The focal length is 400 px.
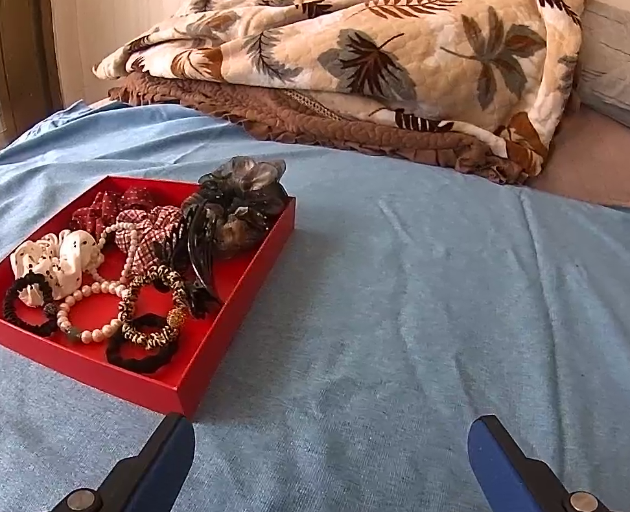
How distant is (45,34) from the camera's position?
2.942 feet

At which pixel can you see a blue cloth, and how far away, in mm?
(403, 315), 308 mm

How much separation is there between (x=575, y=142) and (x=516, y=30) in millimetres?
203

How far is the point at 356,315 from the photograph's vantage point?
306 mm

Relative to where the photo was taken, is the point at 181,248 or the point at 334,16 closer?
the point at 181,248

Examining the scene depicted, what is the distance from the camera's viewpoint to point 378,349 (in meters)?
0.278

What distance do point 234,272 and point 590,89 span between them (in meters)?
0.562

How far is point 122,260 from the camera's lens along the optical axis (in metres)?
0.339

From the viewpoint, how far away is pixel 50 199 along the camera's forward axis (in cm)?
44.2

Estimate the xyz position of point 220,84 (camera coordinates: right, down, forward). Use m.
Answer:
(-0.168, -0.310, 0.653)

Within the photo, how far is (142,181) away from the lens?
1.359ft

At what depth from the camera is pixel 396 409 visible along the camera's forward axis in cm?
23.5

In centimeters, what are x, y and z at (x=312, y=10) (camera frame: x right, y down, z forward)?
(-0.9, -42.0, 58.2)

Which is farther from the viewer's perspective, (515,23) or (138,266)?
(515,23)

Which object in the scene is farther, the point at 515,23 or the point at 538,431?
the point at 515,23

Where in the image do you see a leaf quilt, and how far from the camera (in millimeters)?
(377,50), 507 millimeters

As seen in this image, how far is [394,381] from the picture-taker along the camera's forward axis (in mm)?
254

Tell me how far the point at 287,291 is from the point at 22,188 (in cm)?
45.6

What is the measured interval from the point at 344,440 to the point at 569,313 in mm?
251
